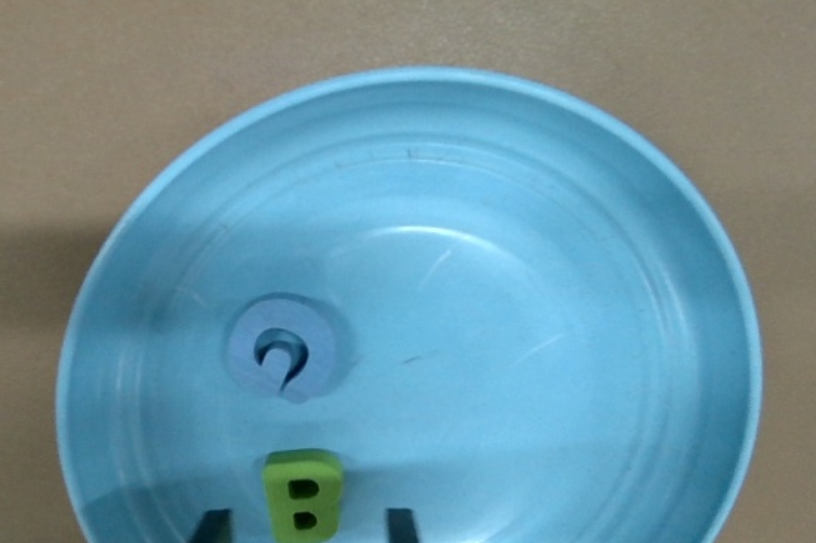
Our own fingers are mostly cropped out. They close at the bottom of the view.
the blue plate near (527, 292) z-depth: 17 cm
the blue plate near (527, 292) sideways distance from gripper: 7 cm to the right
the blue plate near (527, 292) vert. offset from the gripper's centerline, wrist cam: 7 cm up
